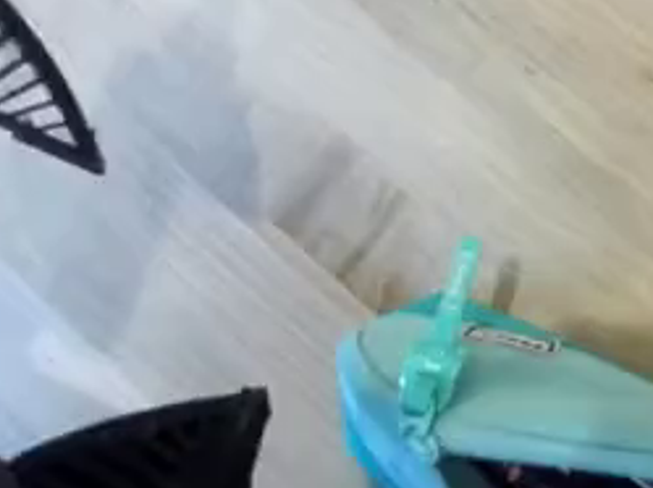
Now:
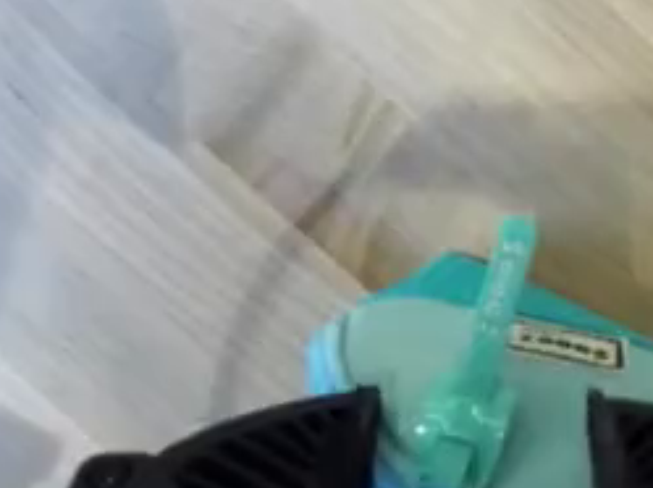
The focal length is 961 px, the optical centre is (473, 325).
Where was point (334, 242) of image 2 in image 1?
[359, 287]
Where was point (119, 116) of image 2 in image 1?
[215, 203]
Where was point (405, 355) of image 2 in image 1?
[401, 341]
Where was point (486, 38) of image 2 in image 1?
[467, 147]
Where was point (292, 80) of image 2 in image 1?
[334, 177]
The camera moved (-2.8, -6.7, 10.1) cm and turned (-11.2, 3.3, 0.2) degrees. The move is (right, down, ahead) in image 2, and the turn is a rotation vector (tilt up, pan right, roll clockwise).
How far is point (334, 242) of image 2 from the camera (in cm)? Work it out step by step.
Same point in image 1: (359, 287)
Lens distortion: small
Without the rotation = (359, 287) rotated by (11.2, -3.3, -0.2) degrees = (298, 94)
Shift in y = 94 − 242 = -148 px
Pixels from centre = 94 − 325 = -231 px
Depth = (focal length × move down − pixels from centre × move ahead) / shift = (961 × (-6.7) − (-231) × 10.1) / (-148) = (-6438.7 − (-2333.1)) / (-148) = -4105.6 / (-148) = 27.7 cm
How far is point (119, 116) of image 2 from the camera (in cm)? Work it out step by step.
Same point in image 1: (215, 203)
Lens distortion: small
Without the rotation = (215, 203) rotated by (11.2, -3.3, -0.2) degrees = (140, 2)
Shift in y = 2 − 116 = -114 px
Pixels from centre = 2 − 325 = -323 px
Depth = (focal length × move down − pixels from centre × move ahead) / shift = (961 × (-6.7) − (-323) × 10.1) / (-114) = (-6438.7 − (-3262.3)) / (-114) = -3176.4 / (-114) = 27.9 cm
